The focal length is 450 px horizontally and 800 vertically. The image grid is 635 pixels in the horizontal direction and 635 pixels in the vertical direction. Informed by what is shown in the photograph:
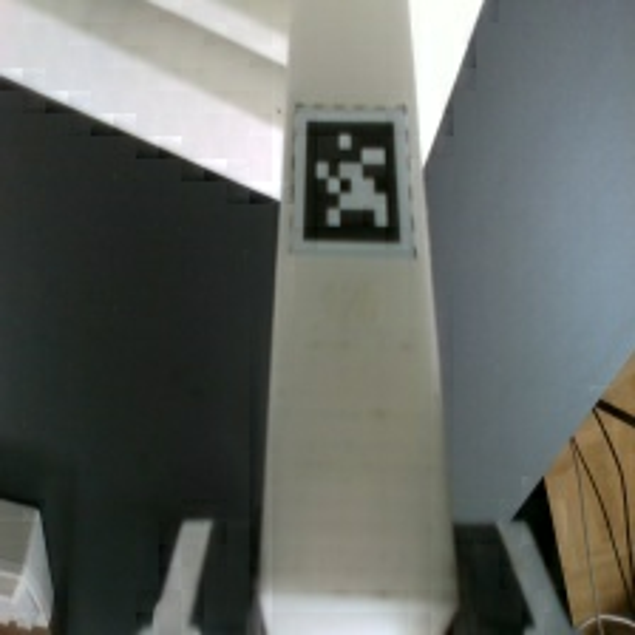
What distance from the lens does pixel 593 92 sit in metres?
0.195

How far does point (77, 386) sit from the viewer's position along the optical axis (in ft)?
0.955

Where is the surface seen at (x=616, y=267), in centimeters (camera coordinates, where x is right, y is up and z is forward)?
(15.7, 1.3, 23.9)

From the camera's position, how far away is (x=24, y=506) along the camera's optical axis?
0.356 metres

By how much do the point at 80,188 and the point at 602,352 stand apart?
0.964 ft

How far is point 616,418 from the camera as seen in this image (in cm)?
138.6

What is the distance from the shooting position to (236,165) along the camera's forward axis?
0.181m

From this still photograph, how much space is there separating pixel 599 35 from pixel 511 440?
6.61 inches

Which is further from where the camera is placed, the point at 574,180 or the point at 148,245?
the point at 148,245

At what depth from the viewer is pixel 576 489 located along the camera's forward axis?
4.914ft

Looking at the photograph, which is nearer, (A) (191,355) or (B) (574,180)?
(B) (574,180)

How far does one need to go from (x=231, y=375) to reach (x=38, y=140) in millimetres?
125

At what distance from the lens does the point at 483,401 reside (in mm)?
289

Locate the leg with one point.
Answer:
(355, 398)

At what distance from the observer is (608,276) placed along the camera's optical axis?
242mm

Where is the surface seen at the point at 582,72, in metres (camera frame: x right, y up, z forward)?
(0.111, 0.058, 0.192)

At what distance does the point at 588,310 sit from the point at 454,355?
0.241 feet

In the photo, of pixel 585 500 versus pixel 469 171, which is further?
pixel 585 500
